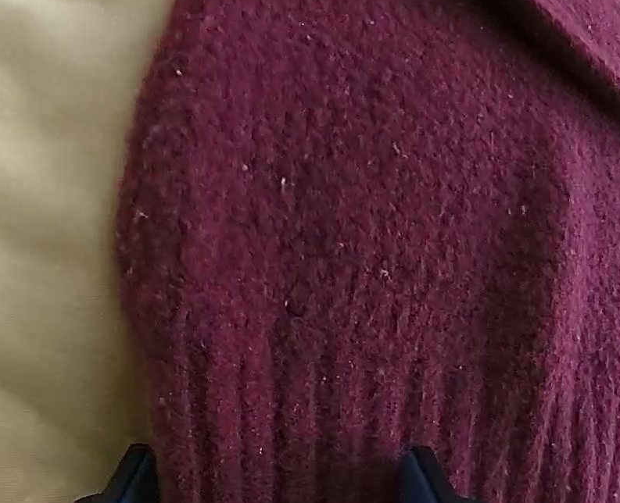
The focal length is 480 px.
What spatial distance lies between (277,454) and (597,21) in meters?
0.271

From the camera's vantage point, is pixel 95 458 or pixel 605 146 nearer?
pixel 95 458

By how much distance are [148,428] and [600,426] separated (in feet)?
0.499

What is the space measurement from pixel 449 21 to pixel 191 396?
16.5 centimetres

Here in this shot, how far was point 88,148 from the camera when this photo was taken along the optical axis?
114mm

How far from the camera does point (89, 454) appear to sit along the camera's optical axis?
0.092 m

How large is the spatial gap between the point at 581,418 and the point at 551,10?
0.169 m

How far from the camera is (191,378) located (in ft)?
0.320

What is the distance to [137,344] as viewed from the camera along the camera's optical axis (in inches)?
3.97

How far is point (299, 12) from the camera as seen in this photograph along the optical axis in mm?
140

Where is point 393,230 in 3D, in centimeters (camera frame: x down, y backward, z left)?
(-0.6, -13.2, -2.3)

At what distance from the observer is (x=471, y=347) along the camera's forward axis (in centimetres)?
13.5

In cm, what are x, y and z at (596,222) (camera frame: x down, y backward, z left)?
(-1.5, -17.0, -11.6)

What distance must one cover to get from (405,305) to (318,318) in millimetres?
26

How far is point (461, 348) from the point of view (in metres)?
0.133

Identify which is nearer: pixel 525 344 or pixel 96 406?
pixel 96 406

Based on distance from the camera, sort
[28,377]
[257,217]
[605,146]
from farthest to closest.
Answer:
1. [605,146]
2. [257,217]
3. [28,377]

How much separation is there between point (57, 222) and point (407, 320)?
94mm

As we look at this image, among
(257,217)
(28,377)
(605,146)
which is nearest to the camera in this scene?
(28,377)

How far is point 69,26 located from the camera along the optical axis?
0.123 metres

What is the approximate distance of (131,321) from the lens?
3.97 inches

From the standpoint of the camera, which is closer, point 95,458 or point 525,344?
point 95,458

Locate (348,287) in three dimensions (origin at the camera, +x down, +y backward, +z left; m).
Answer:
(0.009, -0.121, -0.010)
